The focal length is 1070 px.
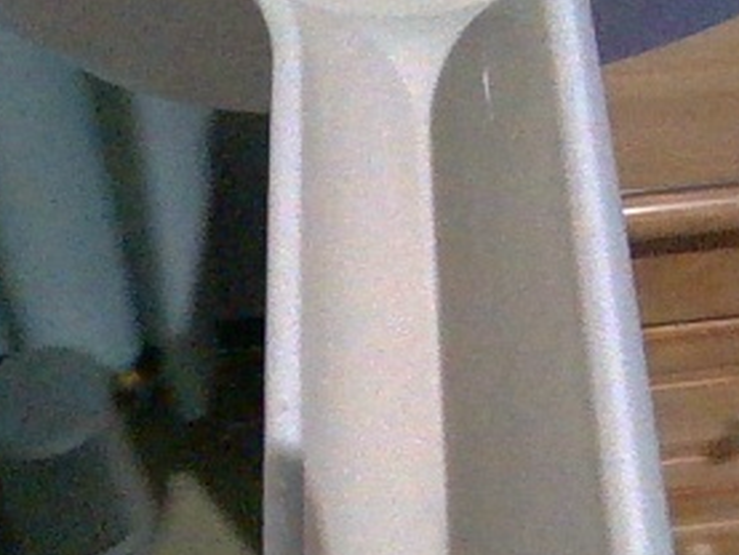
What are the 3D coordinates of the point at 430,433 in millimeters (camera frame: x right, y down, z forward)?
(6, 15, 101)

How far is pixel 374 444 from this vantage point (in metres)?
0.095

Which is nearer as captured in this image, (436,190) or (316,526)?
(316,526)

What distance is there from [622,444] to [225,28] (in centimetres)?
6.5

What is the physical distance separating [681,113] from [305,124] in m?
0.488

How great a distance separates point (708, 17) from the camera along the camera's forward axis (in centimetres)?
13.0

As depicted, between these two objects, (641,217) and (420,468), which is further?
(641,217)

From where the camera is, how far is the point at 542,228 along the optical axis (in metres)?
0.087

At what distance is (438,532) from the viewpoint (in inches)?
3.77

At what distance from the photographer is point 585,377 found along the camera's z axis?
77mm

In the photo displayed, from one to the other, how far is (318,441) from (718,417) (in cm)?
59.0

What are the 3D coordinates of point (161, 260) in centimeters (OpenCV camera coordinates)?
(-16.8, -1.3, 86.3)

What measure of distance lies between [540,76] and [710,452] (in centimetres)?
60.8

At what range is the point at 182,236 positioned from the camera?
2.798ft

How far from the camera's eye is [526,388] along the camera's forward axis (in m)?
0.087

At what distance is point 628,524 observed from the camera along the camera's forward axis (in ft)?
0.229

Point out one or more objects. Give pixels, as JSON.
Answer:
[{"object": "small round grey bin", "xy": [57, 460]}]

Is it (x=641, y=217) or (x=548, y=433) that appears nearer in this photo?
(x=548, y=433)
